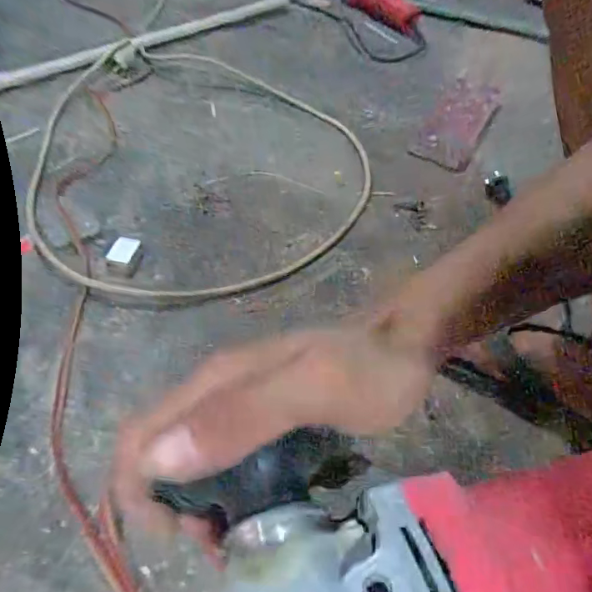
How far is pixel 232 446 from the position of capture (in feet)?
0.506

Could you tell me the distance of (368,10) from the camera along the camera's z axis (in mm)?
1133

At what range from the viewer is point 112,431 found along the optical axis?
1.514 ft

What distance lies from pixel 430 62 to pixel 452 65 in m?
0.055

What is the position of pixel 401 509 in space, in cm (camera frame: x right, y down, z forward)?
(3.5, 7.0, 15.9)

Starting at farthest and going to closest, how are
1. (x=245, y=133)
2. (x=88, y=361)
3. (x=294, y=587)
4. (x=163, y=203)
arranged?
(x=245, y=133)
(x=163, y=203)
(x=88, y=361)
(x=294, y=587)

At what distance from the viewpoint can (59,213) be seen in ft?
2.052

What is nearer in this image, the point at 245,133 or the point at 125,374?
the point at 125,374

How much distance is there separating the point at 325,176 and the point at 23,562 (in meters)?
0.625

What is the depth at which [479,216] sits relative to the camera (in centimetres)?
68.0

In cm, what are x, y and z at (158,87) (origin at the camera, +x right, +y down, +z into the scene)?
(-25.2, -38.0, 88.0)

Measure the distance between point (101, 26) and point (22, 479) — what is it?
992mm

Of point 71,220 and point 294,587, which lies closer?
point 294,587

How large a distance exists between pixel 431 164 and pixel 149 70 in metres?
0.553

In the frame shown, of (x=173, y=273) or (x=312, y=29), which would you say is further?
(x=312, y=29)

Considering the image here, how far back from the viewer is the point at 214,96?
2.881 feet

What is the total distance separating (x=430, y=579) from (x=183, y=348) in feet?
1.392

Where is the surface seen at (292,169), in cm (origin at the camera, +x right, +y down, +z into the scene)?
(-0.6, -21.3, 81.4)

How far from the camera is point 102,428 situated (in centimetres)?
46.2

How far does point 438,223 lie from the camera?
690 mm

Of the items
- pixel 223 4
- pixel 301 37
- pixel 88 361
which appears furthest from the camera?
pixel 223 4

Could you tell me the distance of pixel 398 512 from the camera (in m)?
0.158

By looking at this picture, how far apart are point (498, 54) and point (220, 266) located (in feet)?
2.841
